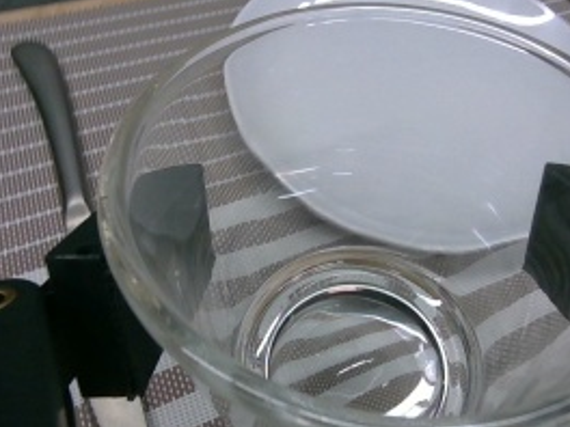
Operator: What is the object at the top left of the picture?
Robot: A piece of metal cutlery
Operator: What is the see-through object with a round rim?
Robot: It is a clear glass bowl.
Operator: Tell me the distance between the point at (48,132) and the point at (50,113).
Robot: 10 millimeters
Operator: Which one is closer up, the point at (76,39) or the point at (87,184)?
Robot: The point at (87,184)
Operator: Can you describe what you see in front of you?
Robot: I see a clear glass bowl between my black gripper fingers, above a woven, striped mat. A smooth white plate lies behind it, and a piece of cutlery rests on the mat to the left.
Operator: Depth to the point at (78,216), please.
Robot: 202 millimeters
